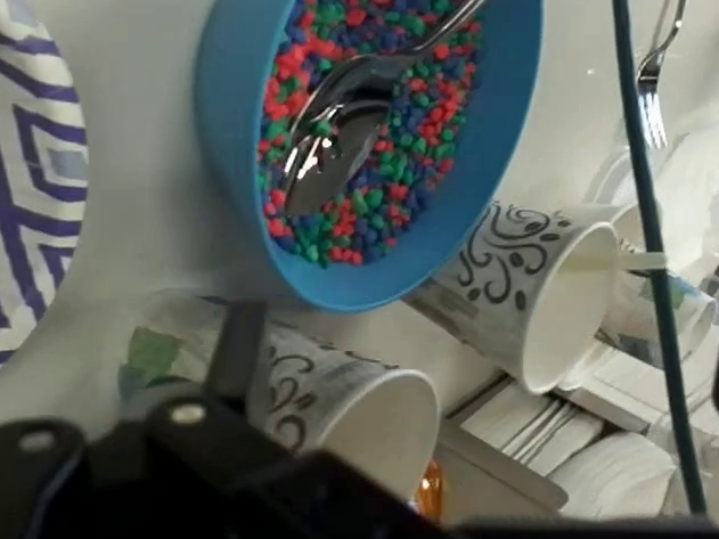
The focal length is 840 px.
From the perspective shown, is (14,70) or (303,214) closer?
(14,70)

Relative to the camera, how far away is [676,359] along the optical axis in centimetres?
43.7

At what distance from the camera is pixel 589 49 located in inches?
22.35

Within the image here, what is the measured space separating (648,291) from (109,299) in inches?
14.32

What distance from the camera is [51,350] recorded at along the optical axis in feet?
1.04

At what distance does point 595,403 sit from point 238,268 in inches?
14.42

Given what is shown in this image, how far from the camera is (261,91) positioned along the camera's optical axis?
259 millimetres

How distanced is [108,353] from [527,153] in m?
0.33

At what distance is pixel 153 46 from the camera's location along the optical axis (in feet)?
0.99

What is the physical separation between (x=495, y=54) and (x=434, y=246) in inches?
3.65

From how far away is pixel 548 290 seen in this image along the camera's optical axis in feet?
1.29

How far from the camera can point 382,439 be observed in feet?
1.07

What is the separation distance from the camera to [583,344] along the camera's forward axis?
44.1 cm

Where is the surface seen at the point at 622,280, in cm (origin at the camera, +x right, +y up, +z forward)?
(17.0, -0.7, 54.7)

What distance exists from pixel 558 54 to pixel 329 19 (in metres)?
0.26

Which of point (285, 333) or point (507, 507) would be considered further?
point (507, 507)

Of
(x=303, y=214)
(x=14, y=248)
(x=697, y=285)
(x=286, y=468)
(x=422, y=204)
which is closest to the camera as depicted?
(x=286, y=468)

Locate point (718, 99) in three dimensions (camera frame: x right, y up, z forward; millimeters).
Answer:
(345, 164, 812)

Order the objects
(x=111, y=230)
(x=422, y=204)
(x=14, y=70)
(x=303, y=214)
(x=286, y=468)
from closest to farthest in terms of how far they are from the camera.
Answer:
(x=286, y=468)
(x=14, y=70)
(x=111, y=230)
(x=303, y=214)
(x=422, y=204)

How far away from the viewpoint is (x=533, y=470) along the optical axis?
0.57 metres

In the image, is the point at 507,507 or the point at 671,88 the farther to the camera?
the point at 671,88

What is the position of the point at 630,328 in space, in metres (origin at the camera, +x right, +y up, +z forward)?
(0.185, -0.040, 0.580)

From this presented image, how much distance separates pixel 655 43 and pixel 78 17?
50.0 cm
